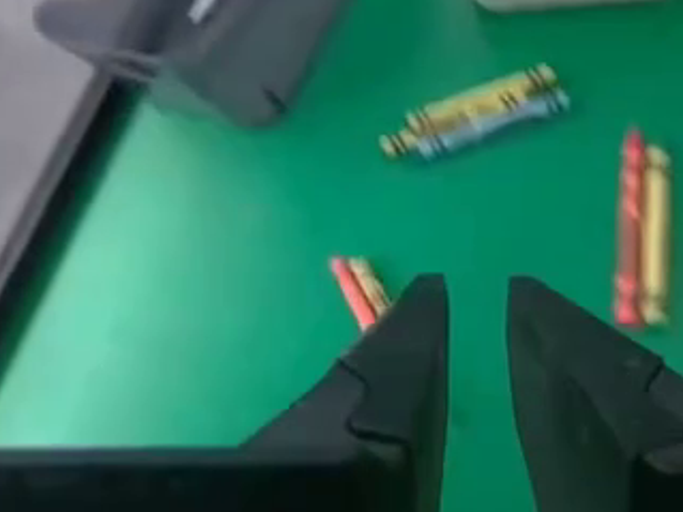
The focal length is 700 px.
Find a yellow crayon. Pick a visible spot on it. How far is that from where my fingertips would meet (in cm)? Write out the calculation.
Where the fingertips would meet: pixel (479, 305), depth ≈ 11.0 cm
Yellow crayon: pixel (658, 159), depth ≈ 30.4 cm
Forward = object depth - fingertip depth = 30.4 - 11.0 = 19.4 cm
Right of the fingertips ≈ 9.7 cm
Down from the fingertips ≈ -3.0 cm
Total distance = √(forward² + right² + down²) = √(19.4² + 9.7² + (-3.0)²) = 21.9 cm
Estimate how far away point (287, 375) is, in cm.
32.8
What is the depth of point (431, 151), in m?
0.350
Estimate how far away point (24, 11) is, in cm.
213.6
